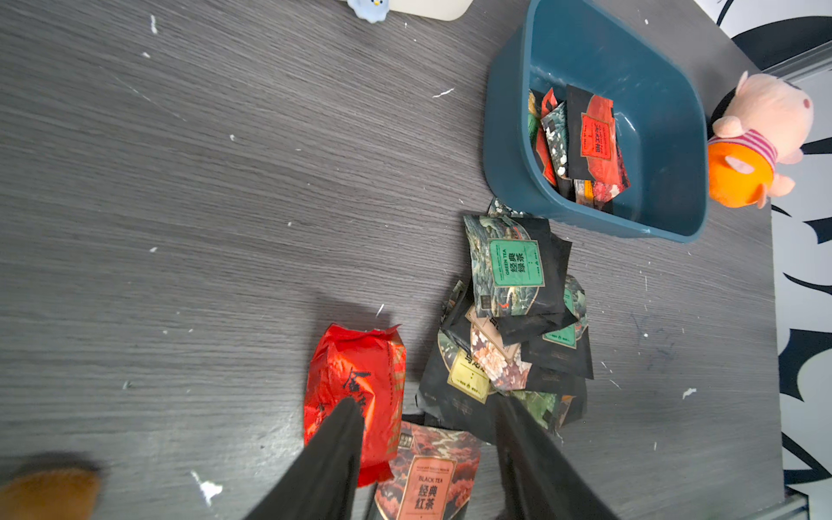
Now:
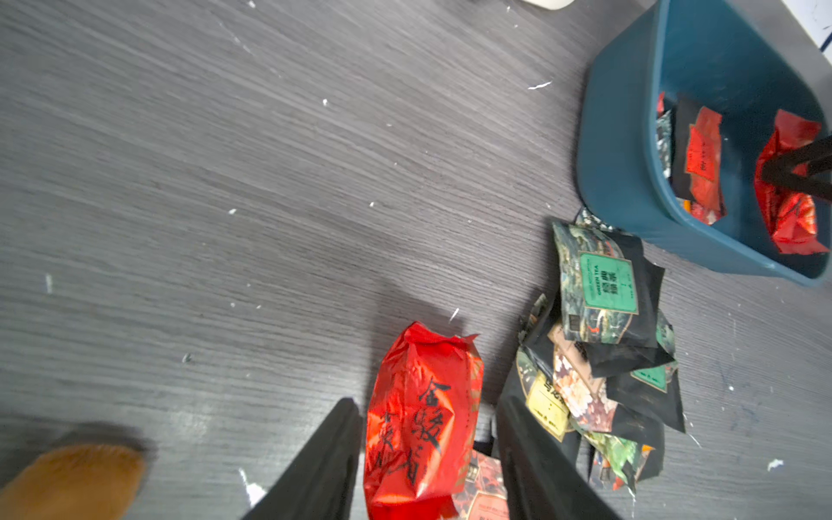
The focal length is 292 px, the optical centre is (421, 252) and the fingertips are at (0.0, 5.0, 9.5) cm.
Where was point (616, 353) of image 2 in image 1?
[527, 322]
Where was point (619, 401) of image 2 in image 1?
[532, 362]
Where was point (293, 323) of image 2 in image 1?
[225, 340]
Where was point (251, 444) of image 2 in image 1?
[200, 449]
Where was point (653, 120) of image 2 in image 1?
[532, 120]
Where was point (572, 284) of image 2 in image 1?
[483, 268]
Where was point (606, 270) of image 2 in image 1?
[513, 252]
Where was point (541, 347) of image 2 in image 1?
[458, 327]
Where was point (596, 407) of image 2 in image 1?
[510, 370]
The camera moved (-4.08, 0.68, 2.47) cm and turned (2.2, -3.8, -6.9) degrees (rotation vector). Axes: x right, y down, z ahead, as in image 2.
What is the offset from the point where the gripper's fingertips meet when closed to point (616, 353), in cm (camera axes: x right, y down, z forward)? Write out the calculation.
In image 1: (527, 322)
Lens distortion: small
Corrected for the turn = (527, 322) rotated by (-2.2, 3.8, 6.9) degrees = (540, 350)
Shift in x = 540 - 616 = -76 px
Pixels from centre = 540 - 421 = 119 px
Depth = (focal length · move right - pixels from centre · move ahead) / shift = (292 · (-4.08) - 119 · 2.47) / (-76) = (-1191.36 - 293.93) / (-76) = -1485.29 / (-76) = 19.5 cm
Right of the camera ≈ 13.1 cm
Down from the camera ≈ 6.4 cm
From the fingertips = (right, down, depth) - fingertips = (13.1, 6.4, 19.5) - (0.0, 5.0, 9.5) = (13.1, 1.4, 10.0) cm
If I closed now, would that point be between the fingertips? no
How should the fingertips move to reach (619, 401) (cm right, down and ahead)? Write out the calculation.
In image 1: (532, 362)
Lens distortion: small
Corrected for the turn = (532, 362) rotated by (-2.2, 3.8, 6.9) degrees = (541, 393)
Shift in x = 541 - 619 = -78 px
Pixels from centre = 541 - 421 = 120 px
Depth = (focal length · move right - pixels from centre · move ahead) / shift = (292 · (-4.08) - 120 · 2.47) / (-78) = (-1191.36 - 296.4) / (-78) = -1487.76 / (-78) = 19.1 cm
Right of the camera ≈ 12.9 cm
Down from the camera ≈ 9.2 cm
From the fingertips = (right, down, depth) - fingertips = (12.9, 9.2, 19.1) - (0.0, 5.0, 9.5) = (12.9, 4.2, 9.6) cm
If I closed now, would that point be between the fingertips? no
